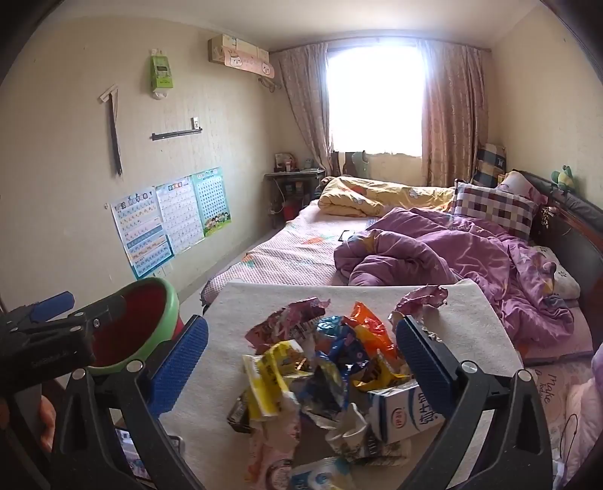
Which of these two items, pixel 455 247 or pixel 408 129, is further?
pixel 408 129

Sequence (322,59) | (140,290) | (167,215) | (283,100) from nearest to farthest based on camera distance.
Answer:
1. (140,290)
2. (167,215)
3. (322,59)
4. (283,100)

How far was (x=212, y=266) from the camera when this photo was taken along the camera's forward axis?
6.876 feet

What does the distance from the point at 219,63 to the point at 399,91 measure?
1.997 meters

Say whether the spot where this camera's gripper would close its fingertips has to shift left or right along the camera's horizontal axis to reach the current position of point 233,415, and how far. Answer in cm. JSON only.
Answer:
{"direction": "left", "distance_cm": 7.2}

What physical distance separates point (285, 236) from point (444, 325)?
128.5 cm

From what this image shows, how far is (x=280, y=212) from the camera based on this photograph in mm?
2971

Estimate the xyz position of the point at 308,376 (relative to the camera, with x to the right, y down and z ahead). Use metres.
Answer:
(0.006, 0.121, 0.206)

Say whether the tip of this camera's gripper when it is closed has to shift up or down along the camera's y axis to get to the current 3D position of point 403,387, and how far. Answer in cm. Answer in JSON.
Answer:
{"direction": "down", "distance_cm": 8.8}

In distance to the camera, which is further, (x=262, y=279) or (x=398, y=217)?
(x=398, y=217)

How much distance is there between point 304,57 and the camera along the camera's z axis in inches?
84.89

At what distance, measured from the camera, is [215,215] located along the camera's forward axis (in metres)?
2.060

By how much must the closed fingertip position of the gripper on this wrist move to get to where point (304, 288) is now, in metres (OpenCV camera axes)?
(0.003, 0.029, 0.315)

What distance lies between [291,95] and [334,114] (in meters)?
0.622

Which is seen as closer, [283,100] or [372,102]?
[372,102]

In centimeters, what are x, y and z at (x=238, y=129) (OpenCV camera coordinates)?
(-68.1, -133.4, 215.9)

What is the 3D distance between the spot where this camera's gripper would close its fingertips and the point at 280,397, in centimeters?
9.0

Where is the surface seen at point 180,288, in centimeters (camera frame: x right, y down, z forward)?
(-101.9, 29.0, 173.8)

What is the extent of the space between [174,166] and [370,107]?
7.335 ft

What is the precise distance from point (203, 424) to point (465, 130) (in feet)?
9.978

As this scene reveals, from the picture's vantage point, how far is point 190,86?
144.0 centimetres

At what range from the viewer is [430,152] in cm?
221.3

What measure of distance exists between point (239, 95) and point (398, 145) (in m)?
1.927

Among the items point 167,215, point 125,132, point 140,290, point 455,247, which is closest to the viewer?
point 140,290

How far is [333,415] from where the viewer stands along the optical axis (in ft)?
0.577

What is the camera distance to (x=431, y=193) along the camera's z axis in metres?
1.634

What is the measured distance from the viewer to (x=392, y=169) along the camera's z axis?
2.531m
